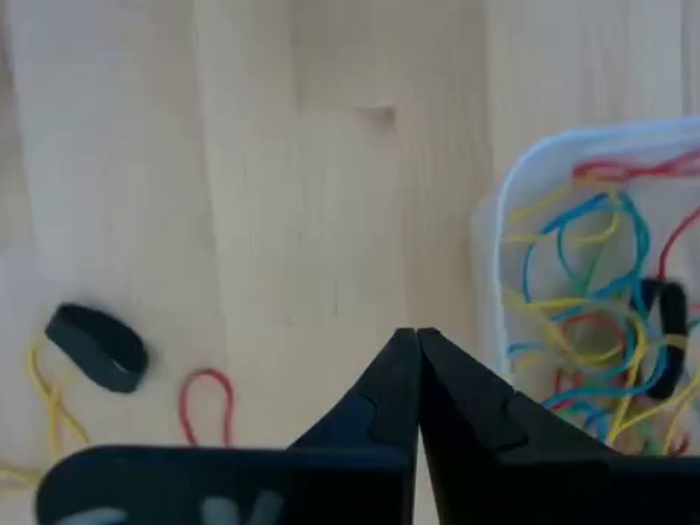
The camera's distance to the spot at (334, 35) comes out to 22.9 cm.
The direct distance between the spot at (473, 333) and the spot at (301, 172) works out to 11.7 cm.
The depth of the spot at (301, 172) is 23.4 cm.
The straight-line distance between the spot at (279, 445) and the spot at (334, 35) is 20.7 cm.
The estimated depth of the spot at (473, 333) from the camera is 23.6 cm.
The vector from the spot at (139, 372) to the spot at (105, 413) has a length of 4.0 cm.
Measured from the camera, the spot at (279, 445) is 24.4 cm away.
The scene depth at the spot at (551, 118) is 22.9 cm.
